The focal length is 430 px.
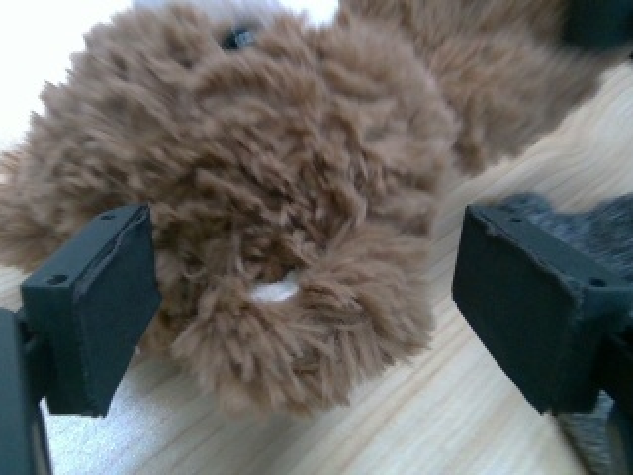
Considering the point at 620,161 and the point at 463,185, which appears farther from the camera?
the point at 620,161

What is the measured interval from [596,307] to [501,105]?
126 millimetres

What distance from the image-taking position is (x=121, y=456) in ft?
0.451

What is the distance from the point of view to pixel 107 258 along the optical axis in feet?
0.248

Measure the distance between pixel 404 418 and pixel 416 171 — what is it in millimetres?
108

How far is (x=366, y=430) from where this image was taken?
6.56 inches

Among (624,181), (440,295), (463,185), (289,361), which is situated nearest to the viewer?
(289,361)

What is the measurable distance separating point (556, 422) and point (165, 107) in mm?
199

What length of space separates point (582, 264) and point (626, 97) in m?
0.403

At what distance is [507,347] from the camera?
3.46 inches

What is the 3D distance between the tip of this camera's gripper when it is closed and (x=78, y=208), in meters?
0.059

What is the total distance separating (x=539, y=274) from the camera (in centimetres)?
7.9

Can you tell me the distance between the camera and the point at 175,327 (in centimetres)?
11.4

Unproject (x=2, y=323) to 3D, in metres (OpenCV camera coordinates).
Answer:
(-0.050, 0.014, 0.064)

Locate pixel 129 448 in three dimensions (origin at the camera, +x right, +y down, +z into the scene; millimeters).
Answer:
(-63, 71, 139)

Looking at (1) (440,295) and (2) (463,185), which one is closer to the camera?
(1) (440,295)

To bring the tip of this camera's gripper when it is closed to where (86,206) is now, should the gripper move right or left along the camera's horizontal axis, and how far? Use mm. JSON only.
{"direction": "left", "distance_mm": 56}

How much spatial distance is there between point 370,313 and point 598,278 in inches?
1.75

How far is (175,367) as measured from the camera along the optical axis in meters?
0.159

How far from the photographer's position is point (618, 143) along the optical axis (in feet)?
1.131

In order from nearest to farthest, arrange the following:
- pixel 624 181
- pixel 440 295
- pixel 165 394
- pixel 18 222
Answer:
pixel 18 222 → pixel 165 394 → pixel 440 295 → pixel 624 181

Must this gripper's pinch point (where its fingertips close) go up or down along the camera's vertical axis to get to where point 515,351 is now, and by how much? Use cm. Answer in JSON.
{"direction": "down", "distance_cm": 2.7}

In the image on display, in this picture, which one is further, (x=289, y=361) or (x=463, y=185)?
(x=463, y=185)

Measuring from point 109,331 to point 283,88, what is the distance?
62 millimetres

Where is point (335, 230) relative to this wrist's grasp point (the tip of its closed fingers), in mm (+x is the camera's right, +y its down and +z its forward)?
(10, 3, 7)

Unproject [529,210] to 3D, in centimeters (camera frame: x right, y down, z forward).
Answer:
(10.9, -1.4, 23.1)

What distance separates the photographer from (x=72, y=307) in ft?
0.216
